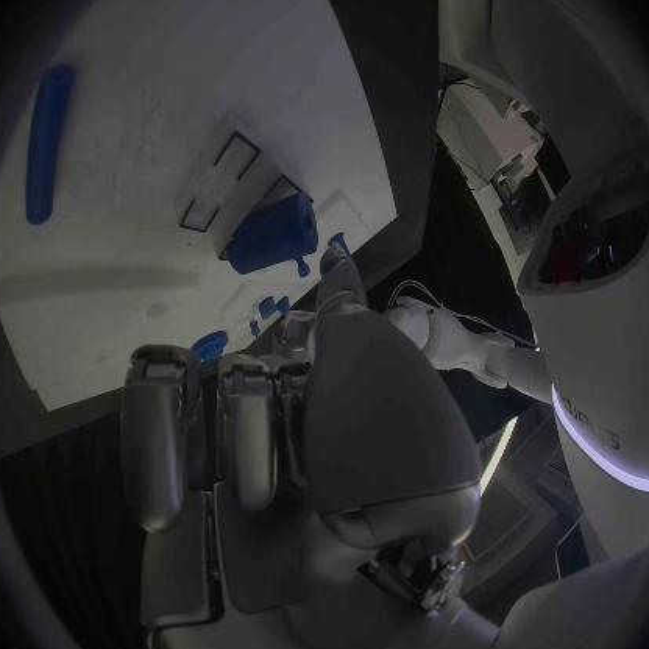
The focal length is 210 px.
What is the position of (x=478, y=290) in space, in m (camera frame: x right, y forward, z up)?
(1.003, 1.150, 0.184)

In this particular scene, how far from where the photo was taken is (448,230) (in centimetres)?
121.1

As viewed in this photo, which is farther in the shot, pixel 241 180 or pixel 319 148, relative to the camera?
pixel 319 148

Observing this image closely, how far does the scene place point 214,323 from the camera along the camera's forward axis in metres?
0.26

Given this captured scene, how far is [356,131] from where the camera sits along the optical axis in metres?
0.13

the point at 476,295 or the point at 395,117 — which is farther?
the point at 476,295

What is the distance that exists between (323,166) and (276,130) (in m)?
0.05

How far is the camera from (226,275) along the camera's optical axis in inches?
7.55

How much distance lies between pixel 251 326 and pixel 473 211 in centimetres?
150.1

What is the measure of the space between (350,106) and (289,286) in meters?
0.21

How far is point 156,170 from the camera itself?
75 millimetres

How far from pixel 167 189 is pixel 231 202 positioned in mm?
39

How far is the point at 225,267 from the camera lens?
0.591 ft

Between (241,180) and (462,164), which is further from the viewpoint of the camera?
(462,164)

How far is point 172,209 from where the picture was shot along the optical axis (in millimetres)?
99

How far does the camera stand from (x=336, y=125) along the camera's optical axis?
0.388 ft

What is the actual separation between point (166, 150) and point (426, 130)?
0.724 feet

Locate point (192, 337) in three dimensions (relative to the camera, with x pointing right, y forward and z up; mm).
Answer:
(-174, 244, -13)

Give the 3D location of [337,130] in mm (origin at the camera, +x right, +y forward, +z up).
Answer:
(10, 123, 108)

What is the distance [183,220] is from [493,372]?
0.63 meters

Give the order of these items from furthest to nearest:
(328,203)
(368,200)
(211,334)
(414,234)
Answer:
(414,234) > (211,334) > (368,200) > (328,203)

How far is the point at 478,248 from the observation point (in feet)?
3.70

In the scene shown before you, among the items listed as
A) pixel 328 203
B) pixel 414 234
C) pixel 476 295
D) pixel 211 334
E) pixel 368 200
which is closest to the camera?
pixel 328 203
